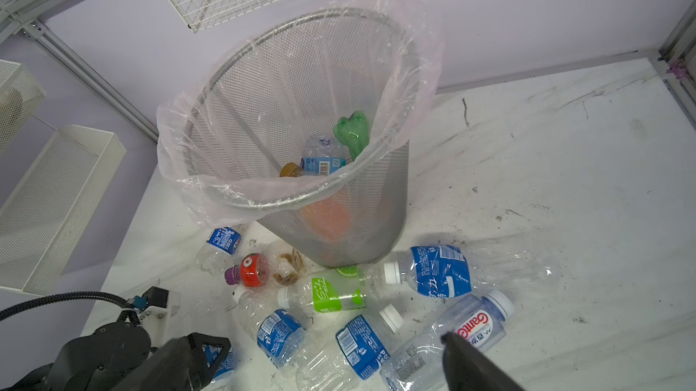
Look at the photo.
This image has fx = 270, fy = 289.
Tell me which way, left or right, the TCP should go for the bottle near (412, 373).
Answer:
Right
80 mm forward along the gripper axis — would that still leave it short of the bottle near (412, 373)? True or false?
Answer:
True
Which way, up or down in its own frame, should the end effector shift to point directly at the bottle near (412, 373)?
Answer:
Down
